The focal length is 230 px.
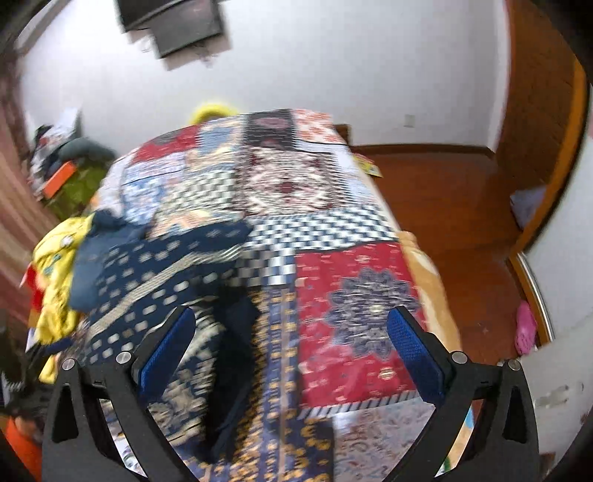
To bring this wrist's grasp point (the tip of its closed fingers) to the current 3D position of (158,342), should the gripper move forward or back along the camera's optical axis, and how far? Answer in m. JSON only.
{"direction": "back", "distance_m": 0.055}

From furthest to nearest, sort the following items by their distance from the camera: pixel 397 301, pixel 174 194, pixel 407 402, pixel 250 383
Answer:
1. pixel 174 194
2. pixel 397 301
3. pixel 250 383
4. pixel 407 402

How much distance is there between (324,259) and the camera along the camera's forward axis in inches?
12.50

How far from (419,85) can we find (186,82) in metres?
1.418

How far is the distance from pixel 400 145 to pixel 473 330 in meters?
1.261

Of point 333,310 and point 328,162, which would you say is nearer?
point 333,310

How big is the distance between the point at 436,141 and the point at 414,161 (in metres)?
0.328

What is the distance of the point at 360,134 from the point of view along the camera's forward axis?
1.335 meters

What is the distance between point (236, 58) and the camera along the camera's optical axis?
0.912 metres

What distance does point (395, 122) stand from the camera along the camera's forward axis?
1240 millimetres

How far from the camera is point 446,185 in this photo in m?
1.130

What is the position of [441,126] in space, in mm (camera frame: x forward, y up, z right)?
(1217, 854, 1098)

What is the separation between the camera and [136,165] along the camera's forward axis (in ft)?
1.750

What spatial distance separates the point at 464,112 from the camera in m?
1.079

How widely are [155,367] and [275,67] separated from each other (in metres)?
1.373

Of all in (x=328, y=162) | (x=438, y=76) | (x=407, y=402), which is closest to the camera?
(x=407, y=402)

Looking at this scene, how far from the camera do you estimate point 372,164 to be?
130.0 centimetres

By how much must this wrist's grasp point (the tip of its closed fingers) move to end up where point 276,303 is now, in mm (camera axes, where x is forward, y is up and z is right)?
(151, -37, -18)

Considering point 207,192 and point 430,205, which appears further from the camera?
point 430,205

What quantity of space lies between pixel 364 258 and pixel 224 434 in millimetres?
282

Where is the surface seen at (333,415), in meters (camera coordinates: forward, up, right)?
(0.179, -0.170, 0.043)

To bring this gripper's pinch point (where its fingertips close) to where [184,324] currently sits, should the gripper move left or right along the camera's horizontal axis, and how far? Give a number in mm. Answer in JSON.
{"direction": "left", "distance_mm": 50}

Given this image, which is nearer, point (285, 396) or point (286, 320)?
point (285, 396)

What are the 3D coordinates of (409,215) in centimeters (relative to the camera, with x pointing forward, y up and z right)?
(104.4, 15.2, 61.1)

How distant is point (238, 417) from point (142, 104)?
1629mm

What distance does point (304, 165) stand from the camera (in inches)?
19.75

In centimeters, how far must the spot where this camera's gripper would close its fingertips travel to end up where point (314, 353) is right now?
13.2
